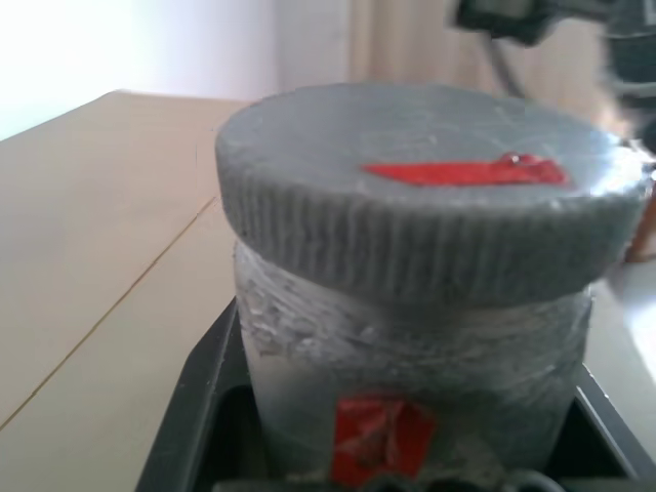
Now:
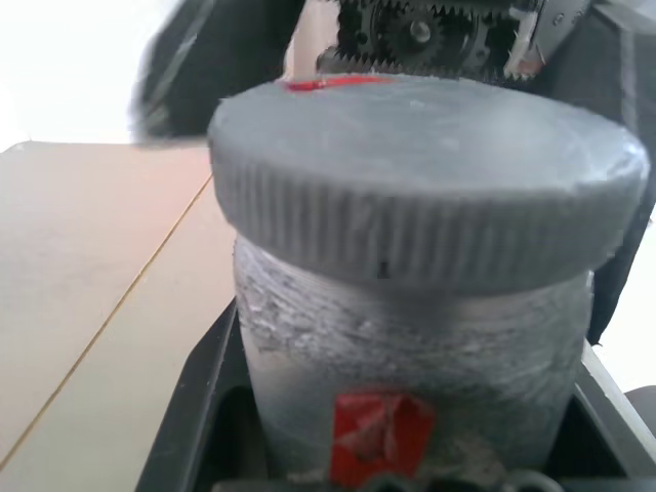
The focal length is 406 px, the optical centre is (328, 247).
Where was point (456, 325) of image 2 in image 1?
moved
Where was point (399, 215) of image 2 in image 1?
moved
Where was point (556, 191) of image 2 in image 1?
moved
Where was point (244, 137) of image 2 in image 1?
moved
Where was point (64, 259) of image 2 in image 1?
[158, 177]
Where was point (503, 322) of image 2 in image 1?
moved
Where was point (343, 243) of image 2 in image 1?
moved
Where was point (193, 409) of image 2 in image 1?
on the gripper
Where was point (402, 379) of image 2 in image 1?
moved
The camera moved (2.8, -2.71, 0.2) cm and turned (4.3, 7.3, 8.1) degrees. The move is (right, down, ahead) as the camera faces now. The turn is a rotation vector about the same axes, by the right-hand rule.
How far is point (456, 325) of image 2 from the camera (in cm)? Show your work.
Match in image 1: it moved, so can't triangulate
Depth ≈ 5.3 cm
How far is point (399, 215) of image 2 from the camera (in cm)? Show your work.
Match in image 1: it moved, so can't triangulate
Depth ≈ 4.7 cm
